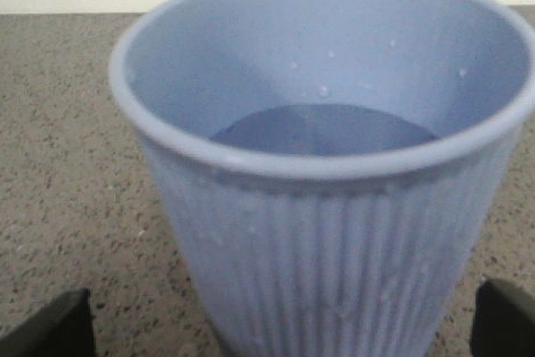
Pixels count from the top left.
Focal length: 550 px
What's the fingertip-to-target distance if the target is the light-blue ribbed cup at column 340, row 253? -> about 1.3 in
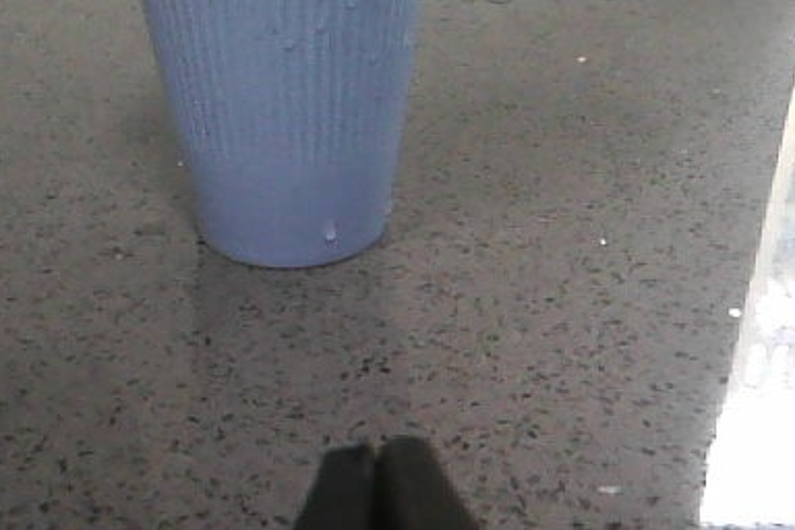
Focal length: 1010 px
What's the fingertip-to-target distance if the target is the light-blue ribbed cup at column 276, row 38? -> about 5.8 in
